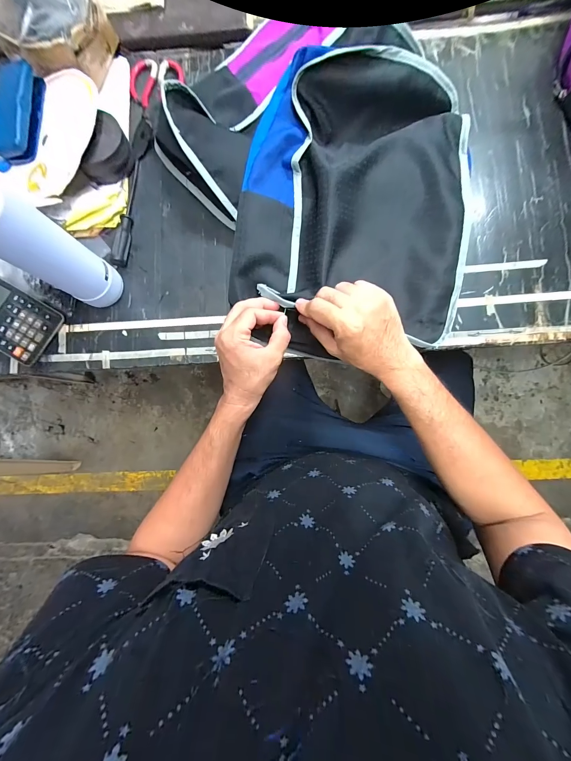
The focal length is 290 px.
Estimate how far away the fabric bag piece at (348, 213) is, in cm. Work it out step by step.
Endpoints: (331, 48), (331, 358)
Physical span ≈ 44.0 cm
Apparent span = 358 - 48 = 310 px
Depth = focal length × physical span / apparent span = 290 × 44.0 / 310 = 41.2 cm
